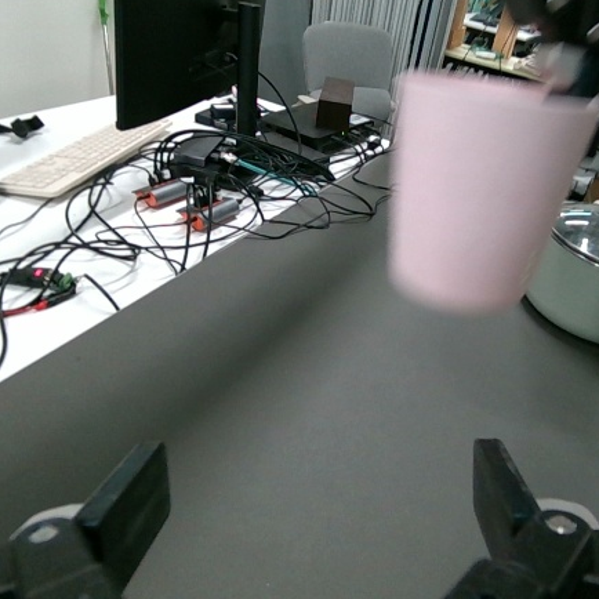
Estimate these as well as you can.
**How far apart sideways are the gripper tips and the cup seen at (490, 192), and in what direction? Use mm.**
right: 87 mm

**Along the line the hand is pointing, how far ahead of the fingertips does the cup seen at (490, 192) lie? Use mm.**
149 mm

